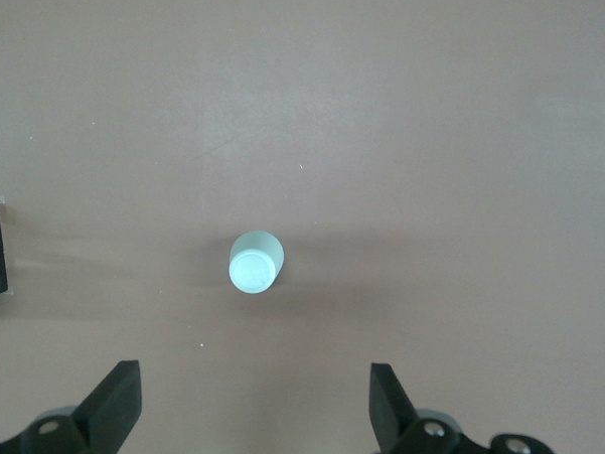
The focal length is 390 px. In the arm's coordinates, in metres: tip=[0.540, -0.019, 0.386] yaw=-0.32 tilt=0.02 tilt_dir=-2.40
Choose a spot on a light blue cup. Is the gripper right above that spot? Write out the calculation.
Light blue cup: at (257, 255)
Going straight down, the gripper lands at: (278, 235)
Offset right in the image ~ -0.024 m
Offset up in the image ~ -0.010 m
Image right, in the arm's axes = (cos(yaw), sin(yaw)) = (cos(-0.32), sin(-0.32)) = (0.949, -0.315)
Image up, in the arm's axes = (-sin(yaw), cos(yaw)) = (0.315, 0.949)
Move = offset right * image right + offset up * image up = -0.024 * (0.949, -0.315) + (-0.010) * (0.315, 0.949) = (-0.026, -0.002) m
Target = tip + move = (0.540, -0.019) + (-0.026, -0.002) = (0.514, -0.021) m
Length of the move = sqrt((-0.026)**2 + (-0.002)**2) = 0.026 m
Lined up (within 0.02 m)? 0.026 >= 0.02, so no
